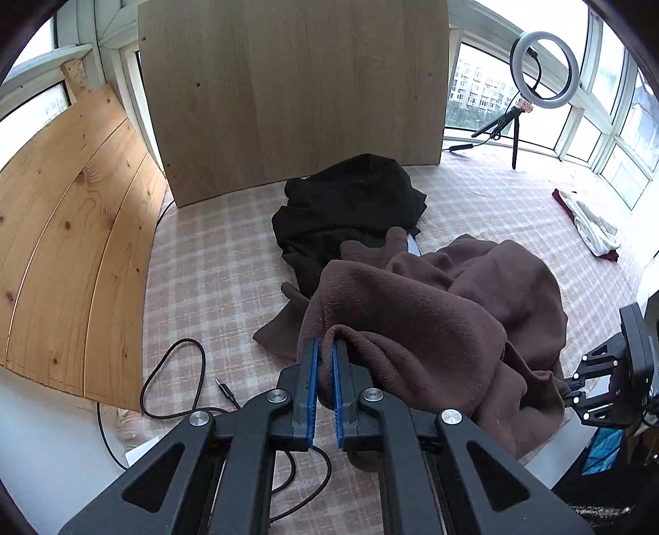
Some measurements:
Need the farther of point column 344, row 194 and point column 502, row 222 from the camera. Format: JSON Answer: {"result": "point column 502, row 222"}
Point column 400, row 94 closer than point column 358, row 420? Format: JSON Answer: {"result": false}
Guess how far point column 219, row 339 is from the lens. Answer in millimeters. Format: JSON Answer: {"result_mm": 249}
What's the depth of point column 318, row 209 in this frame (millimeters)? Format: JSON Answer: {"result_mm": 279}
Depth to point column 179, row 296, please. Answer in millimeters. Format: JSON Answer: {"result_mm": 276}
how far apart point column 318, row 209 and point column 344, row 194
Answer in millimeters. Format: JSON Answer: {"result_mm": 43}
How far do you reckon point column 358, row 420 is from point column 502, row 222 (millimeters)? Format: JSON Answer: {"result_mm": 460}
